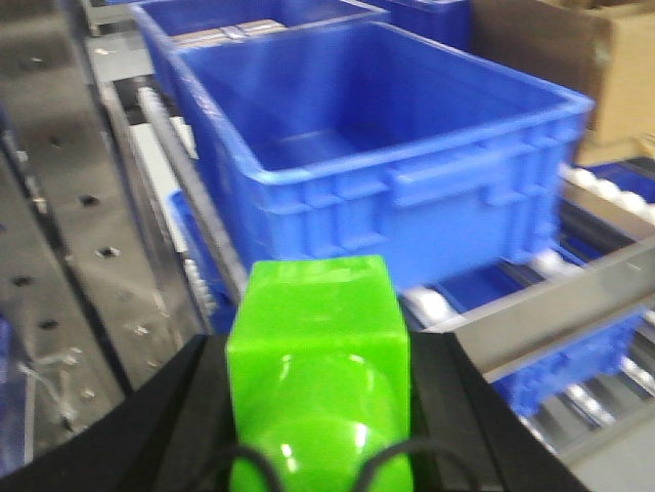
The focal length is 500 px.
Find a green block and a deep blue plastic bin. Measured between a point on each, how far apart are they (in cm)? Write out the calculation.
Green block: at (319, 343), depth ≈ 9.4 cm
Deep blue plastic bin: at (442, 21), depth ≈ 85.5 cm
Difference across the image ≈ 42.1 cm
Depth difference = 85.5 − 9.4 = 76.1 cm
Straight-line distance = √(difference across the image² + depth difference²) = √(42.1² + 76.1²) = 87.0 cm
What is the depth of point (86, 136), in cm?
32.8
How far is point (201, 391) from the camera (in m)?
0.097
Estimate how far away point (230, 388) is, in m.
0.097
